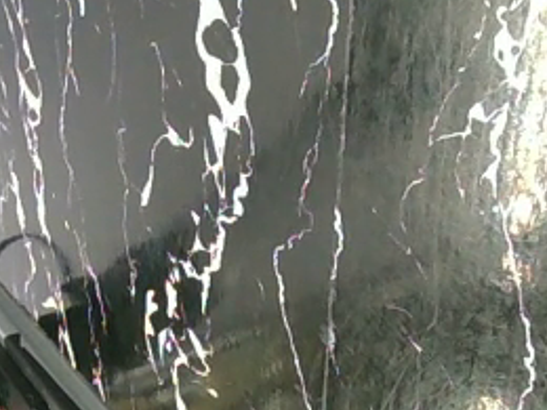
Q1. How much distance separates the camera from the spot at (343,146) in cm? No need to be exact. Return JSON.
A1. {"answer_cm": 19}

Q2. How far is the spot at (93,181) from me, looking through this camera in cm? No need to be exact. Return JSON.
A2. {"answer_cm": 32}

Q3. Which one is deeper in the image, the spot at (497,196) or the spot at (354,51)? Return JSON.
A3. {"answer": "spot at (354,51)"}

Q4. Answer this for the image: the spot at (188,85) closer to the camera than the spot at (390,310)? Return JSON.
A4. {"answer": false}

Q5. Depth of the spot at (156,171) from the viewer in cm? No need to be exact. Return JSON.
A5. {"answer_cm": 27}

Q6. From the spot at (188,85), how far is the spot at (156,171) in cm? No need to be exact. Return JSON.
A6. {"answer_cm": 4}

